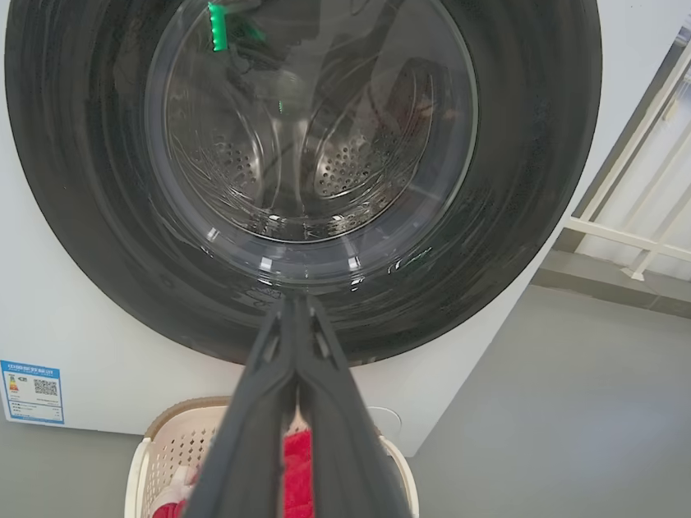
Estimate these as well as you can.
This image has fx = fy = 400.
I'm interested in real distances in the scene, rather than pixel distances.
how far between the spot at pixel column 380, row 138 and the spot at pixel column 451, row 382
0.326 m

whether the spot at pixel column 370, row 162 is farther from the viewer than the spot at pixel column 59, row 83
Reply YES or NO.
YES

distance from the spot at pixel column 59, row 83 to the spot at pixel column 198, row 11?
0.112 m

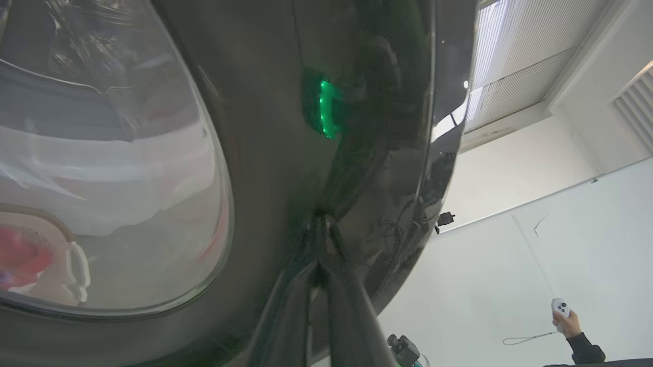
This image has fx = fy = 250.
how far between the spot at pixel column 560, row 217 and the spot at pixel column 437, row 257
0.557 m

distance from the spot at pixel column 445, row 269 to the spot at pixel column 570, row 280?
0.493 m

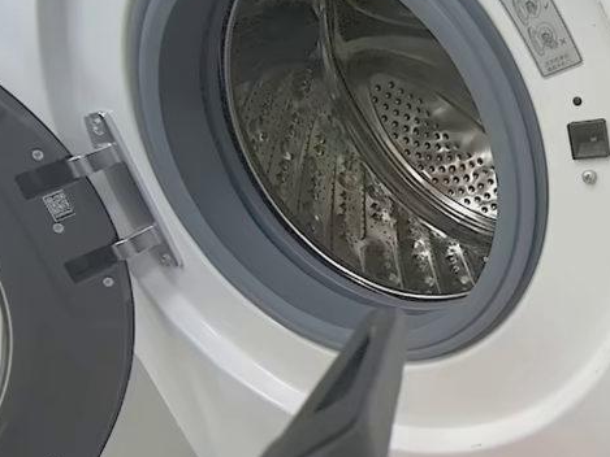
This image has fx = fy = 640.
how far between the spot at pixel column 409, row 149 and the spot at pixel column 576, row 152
0.448 m

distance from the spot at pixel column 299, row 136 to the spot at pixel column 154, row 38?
0.275 m

